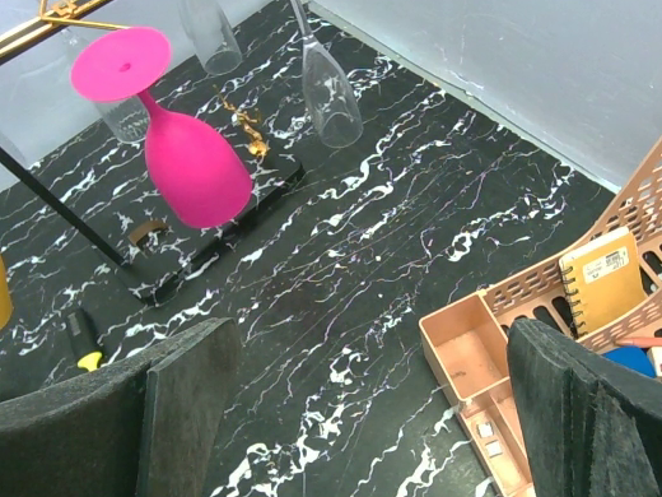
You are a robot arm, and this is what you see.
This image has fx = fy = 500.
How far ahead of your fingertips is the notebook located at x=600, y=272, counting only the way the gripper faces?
22.1 centimeters.
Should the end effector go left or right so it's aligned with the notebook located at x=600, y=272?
Right.
